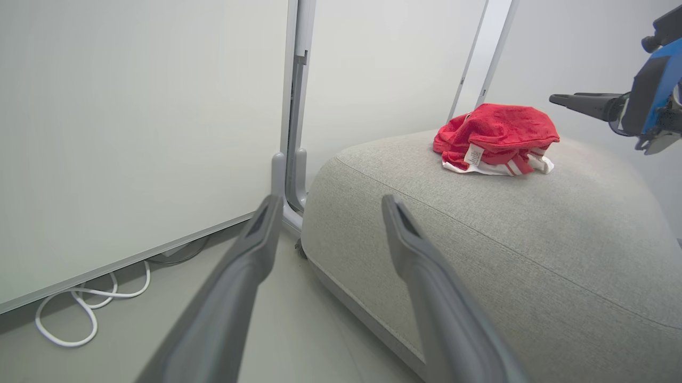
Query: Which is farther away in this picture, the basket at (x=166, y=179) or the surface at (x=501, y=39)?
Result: Basket not visible.
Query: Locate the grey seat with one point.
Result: (x=479, y=240)
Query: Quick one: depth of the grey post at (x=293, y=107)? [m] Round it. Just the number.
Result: 0.68
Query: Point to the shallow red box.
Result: Not visible.
